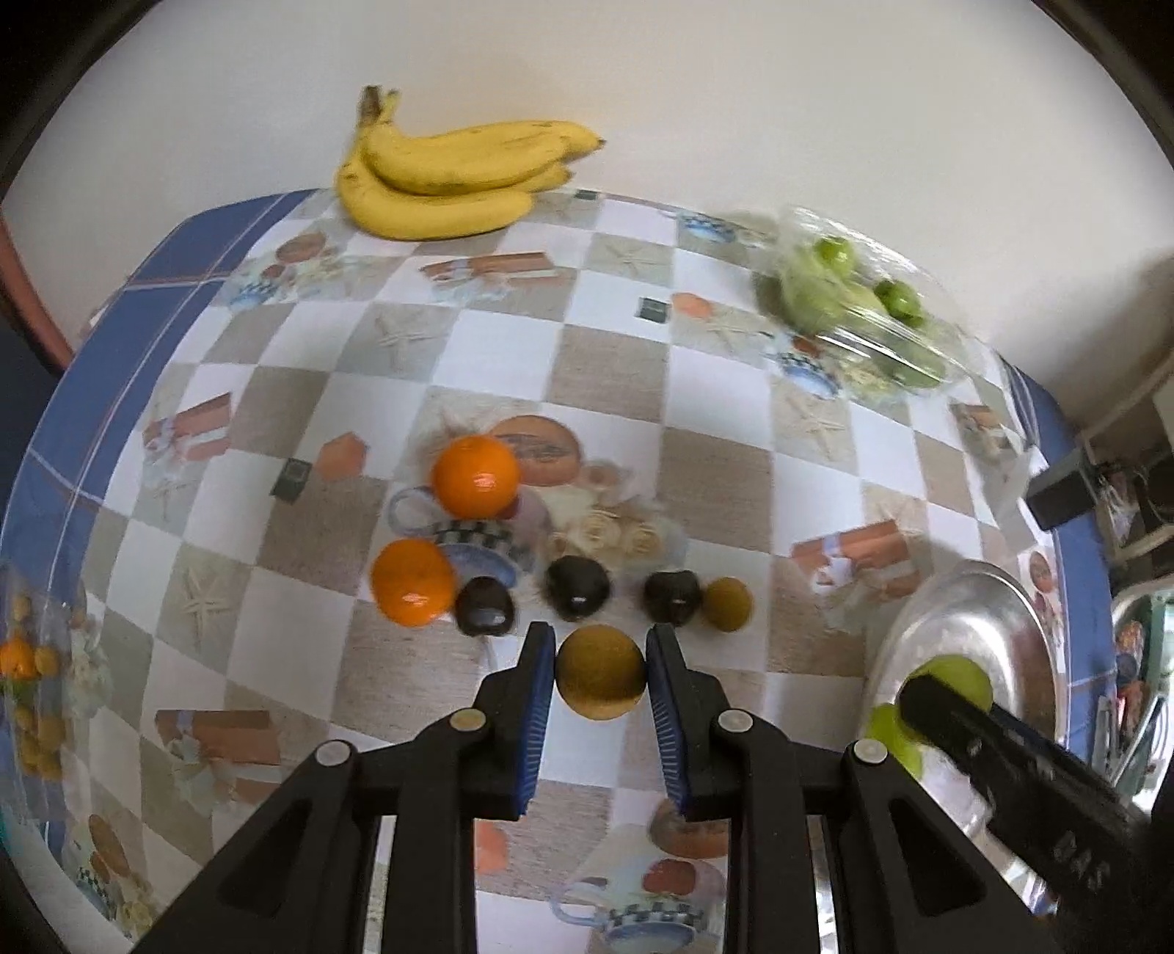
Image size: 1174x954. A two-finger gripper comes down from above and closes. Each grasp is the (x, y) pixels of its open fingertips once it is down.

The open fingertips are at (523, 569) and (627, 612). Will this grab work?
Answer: Yes

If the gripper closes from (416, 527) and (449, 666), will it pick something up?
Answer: Yes

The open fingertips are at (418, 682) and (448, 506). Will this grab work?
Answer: No

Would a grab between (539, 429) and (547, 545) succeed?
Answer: No

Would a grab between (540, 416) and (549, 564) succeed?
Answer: No

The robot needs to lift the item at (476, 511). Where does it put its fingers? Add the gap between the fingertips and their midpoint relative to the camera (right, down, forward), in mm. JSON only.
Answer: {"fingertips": [[416, 506], [539, 472]], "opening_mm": 61, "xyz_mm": [-56, -13, 208]}

